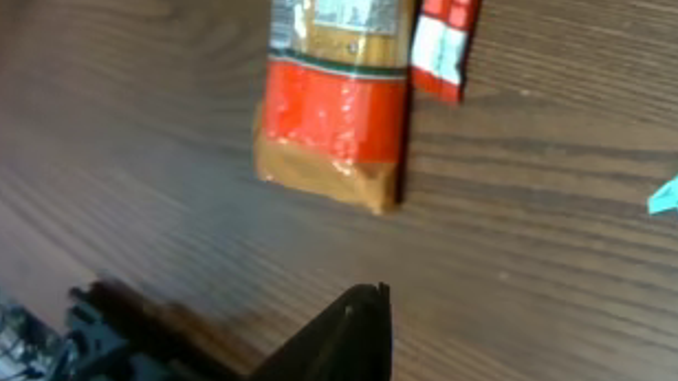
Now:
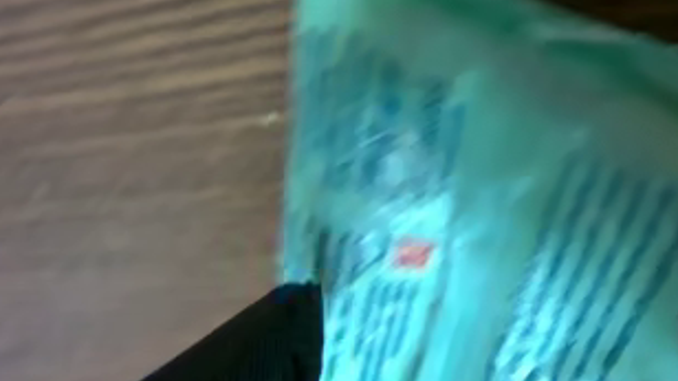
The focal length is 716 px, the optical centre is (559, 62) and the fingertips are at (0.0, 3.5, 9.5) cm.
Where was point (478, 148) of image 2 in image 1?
out of view
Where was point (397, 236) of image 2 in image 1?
out of view
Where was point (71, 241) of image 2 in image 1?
[623, 52]
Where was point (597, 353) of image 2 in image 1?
out of view
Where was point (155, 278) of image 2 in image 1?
[656, 89]
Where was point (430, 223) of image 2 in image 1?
out of view
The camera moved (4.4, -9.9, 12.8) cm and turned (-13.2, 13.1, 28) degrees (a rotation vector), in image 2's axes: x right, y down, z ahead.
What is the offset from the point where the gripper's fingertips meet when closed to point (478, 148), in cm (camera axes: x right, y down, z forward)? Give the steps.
Match in image 1: out of view, so can't triangulate
Depth ≈ 9.2 cm
Right of the camera = (x - centre x) * depth / focal length = (478 - 559) * 9.2 / 716 = -1.0 cm
Down from the camera = (y - centre y) * depth / focal length = (148 - 62) * 9.2 / 716 = 1.1 cm
Offset = (right, down, depth) - fingertips = (-1.0, 1.1, 9.2) - (0.0, 3.5, 9.5) = (-1.0, -2.4, -0.3) cm
Between the fingers? no
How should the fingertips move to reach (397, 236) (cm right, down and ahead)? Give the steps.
Match in image 1: out of view, so can't triangulate
Depth ≈ 10.0 cm
Right of the camera = (x - centre x) * depth / focal length = (397 - 559) * 10.0 / 716 = -2.3 cm
Down from the camera = (y - centre y) * depth / focal length = (236 - 62) * 10.0 / 716 = 2.4 cm
Offset = (right, down, depth) - fingertips = (-2.3, 2.4, 10.0) - (0.0, 3.5, 9.5) = (-2.3, -1.1, 0.5) cm
Between the fingers? maybe
